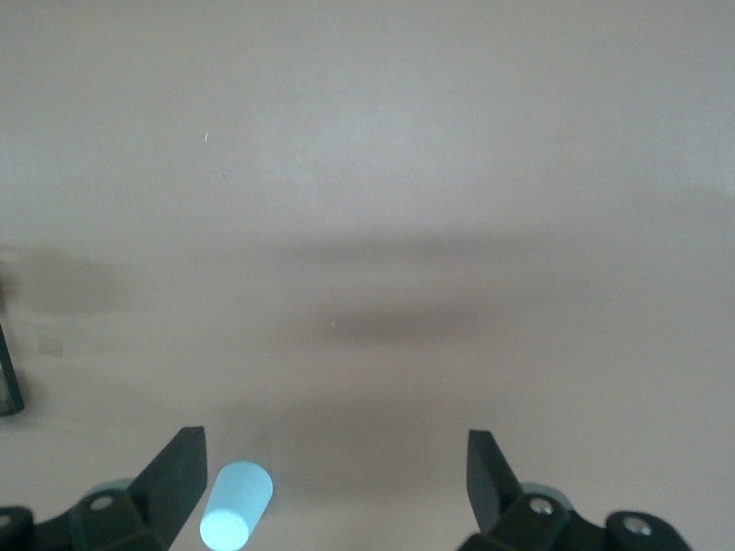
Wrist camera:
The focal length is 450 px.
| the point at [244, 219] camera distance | 51 centimeters. |
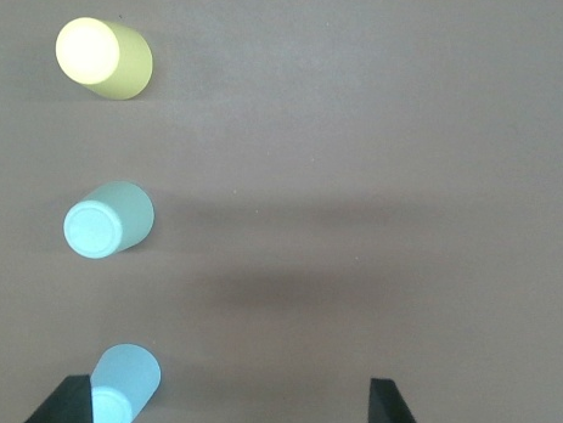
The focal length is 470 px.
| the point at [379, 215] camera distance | 52 centimeters. |
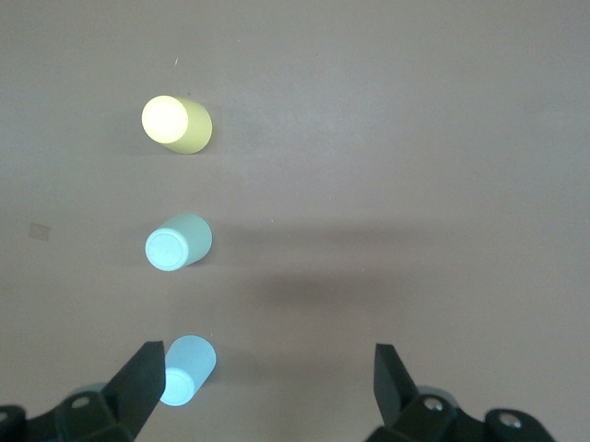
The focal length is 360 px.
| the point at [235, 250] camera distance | 53 centimeters. |
